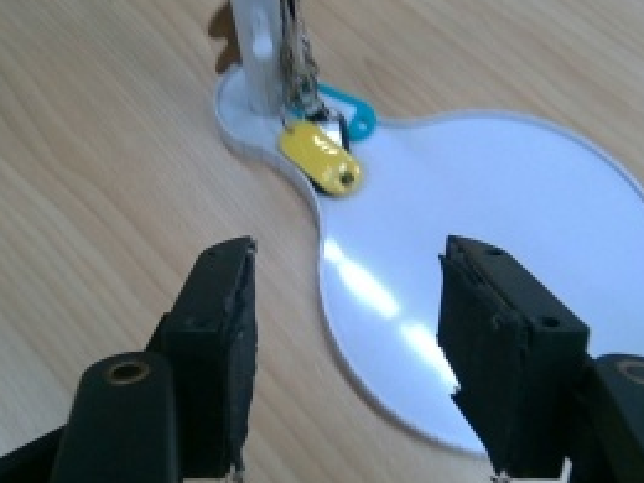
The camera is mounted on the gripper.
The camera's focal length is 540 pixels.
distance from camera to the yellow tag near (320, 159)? 26.7 cm.
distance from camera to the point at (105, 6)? 32.5 cm.
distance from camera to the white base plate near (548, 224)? 26.5 cm.
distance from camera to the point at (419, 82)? 30.5 cm.
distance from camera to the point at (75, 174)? 28.5 cm.
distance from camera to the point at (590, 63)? 31.0 cm.
